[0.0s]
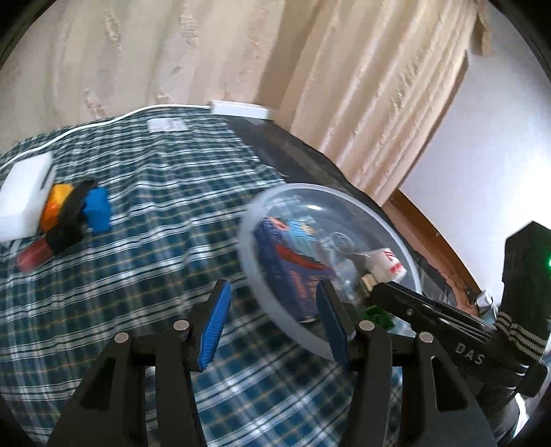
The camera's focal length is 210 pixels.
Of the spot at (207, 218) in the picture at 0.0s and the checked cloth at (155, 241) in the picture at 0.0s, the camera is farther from the spot at (207, 218) in the picture at 0.0s.
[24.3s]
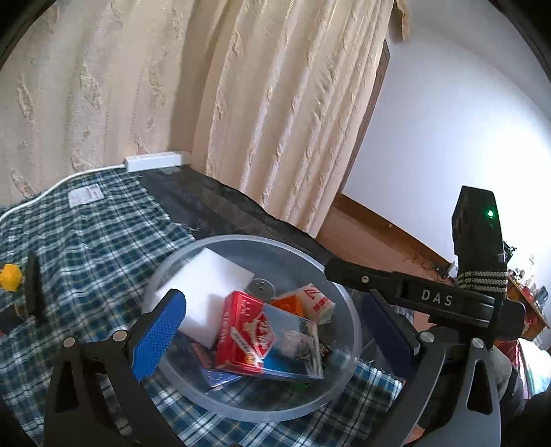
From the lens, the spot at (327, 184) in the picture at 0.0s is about 14 inches away.
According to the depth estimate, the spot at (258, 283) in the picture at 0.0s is 6 inches from the camera.
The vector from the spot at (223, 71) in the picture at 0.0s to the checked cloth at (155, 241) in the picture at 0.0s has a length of 18 inches.
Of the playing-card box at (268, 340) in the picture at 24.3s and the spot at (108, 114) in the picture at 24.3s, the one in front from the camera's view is the playing-card box at (268, 340) in the picture at 24.3s.
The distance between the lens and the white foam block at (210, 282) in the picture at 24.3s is 7 inches.
